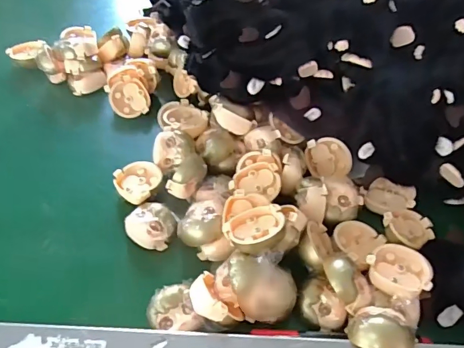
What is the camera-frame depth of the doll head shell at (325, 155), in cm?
46.5
